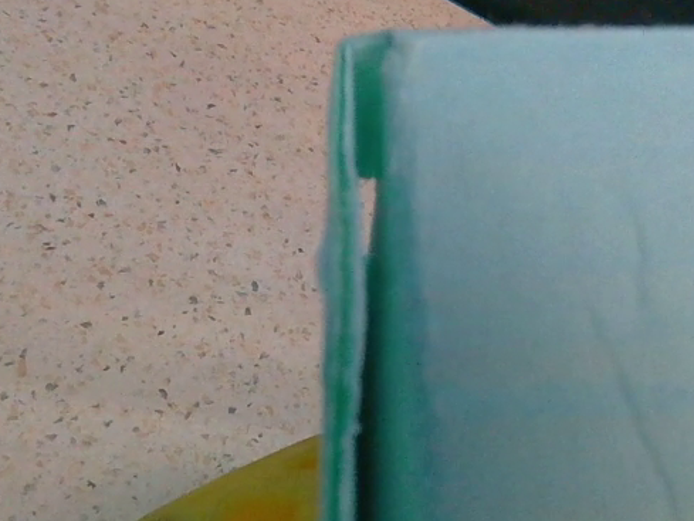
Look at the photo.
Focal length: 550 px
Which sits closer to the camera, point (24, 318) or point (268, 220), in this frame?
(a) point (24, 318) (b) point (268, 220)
a
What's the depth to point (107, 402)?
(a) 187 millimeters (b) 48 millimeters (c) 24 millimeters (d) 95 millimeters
a
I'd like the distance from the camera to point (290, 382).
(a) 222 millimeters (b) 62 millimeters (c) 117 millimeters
a
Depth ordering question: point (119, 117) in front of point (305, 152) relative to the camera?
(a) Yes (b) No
a
